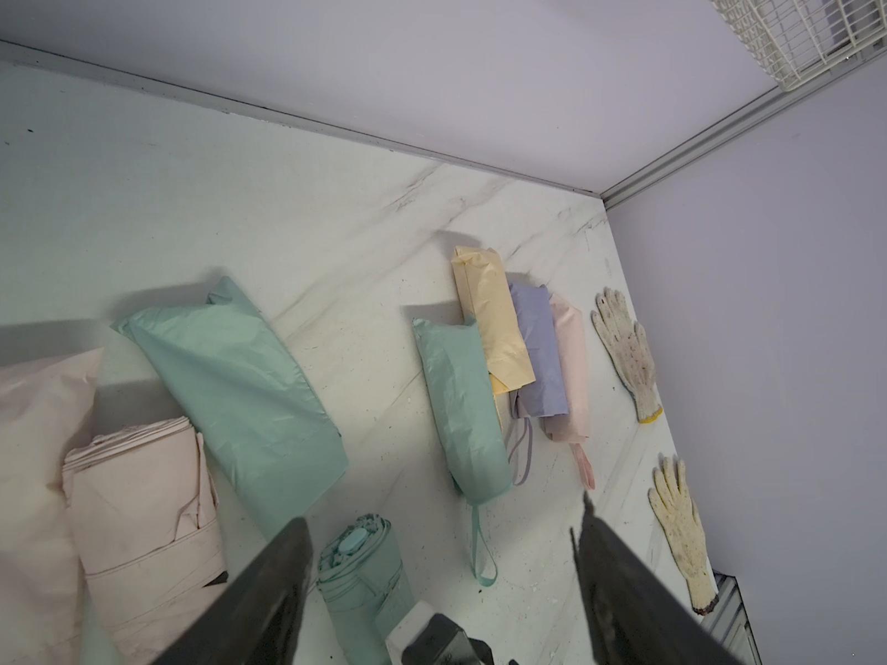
From the tips of the fingers, how far forward along the approach axis is the fabric @ x=233, y=377 in inches? Tell me briefly.
Answer: Roughly 6.9 inches.
Left/right offset of the fabric @ x=233, y=377 with respect to the end effector in inches? Tell me briefly.
Answer: Best guess: 6.6 inches left.
